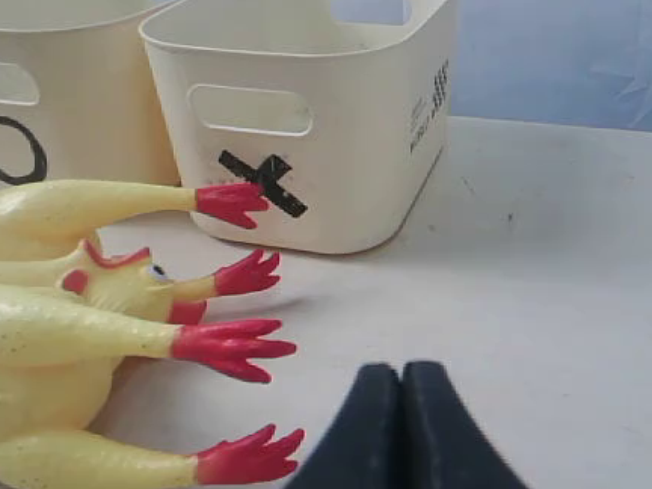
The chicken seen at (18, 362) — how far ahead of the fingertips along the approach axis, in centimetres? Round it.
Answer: 16 cm
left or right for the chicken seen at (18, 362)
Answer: Left
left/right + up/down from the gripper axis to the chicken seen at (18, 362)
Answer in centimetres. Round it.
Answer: 15 cm to the left / 9 cm down
